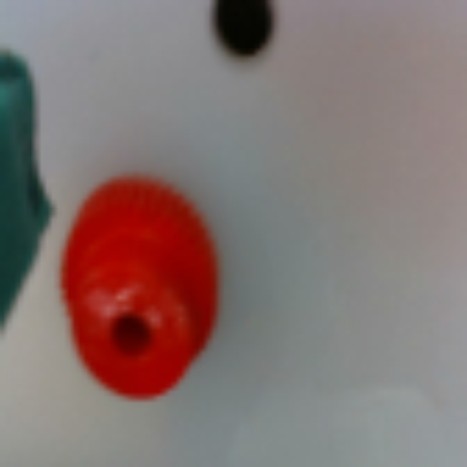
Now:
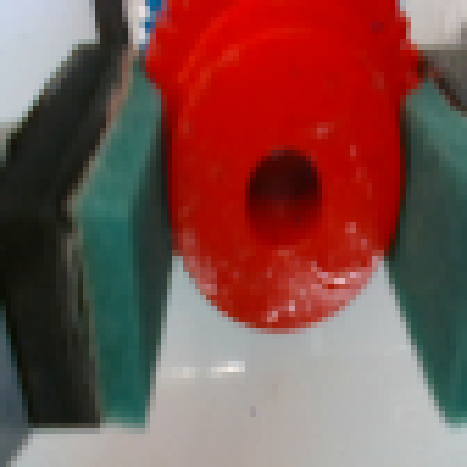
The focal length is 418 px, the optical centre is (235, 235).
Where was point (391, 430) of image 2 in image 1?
out of view
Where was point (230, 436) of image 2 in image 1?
out of view
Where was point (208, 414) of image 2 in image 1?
out of view
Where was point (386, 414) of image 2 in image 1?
out of view
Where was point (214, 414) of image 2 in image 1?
out of view
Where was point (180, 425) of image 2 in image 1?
out of view
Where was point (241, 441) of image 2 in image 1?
out of view
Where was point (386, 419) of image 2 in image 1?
out of view
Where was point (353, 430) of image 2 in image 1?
out of view
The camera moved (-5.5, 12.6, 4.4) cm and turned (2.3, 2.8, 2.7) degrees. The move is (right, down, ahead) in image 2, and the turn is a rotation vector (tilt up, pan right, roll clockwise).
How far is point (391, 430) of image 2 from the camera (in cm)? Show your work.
Same point in image 1: out of view, so can't triangulate
Depth by eye ≈ 30.9 cm
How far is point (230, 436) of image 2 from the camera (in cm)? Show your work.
Same point in image 1: out of view, so can't triangulate
Depth by eye ≈ 31.6 cm
